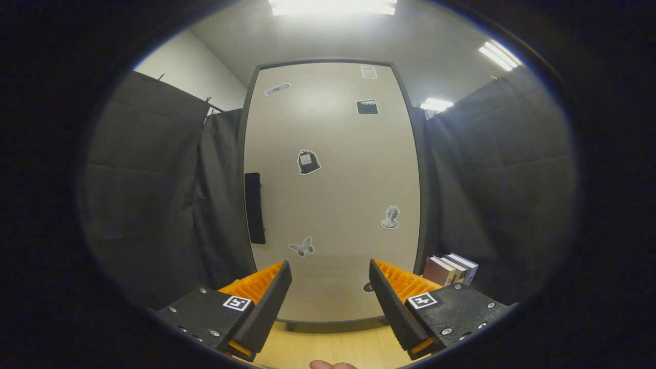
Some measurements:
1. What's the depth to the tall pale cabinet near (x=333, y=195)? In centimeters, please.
approximately 29.7 cm
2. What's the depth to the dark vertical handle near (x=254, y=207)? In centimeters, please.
approximately 28.3 cm
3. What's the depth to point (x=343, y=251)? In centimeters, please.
approximately 30.0 cm
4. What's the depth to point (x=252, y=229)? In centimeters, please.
approximately 28.3 cm
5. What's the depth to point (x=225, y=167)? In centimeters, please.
approximately 98.2 cm
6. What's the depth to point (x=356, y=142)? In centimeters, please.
approximately 29.5 cm
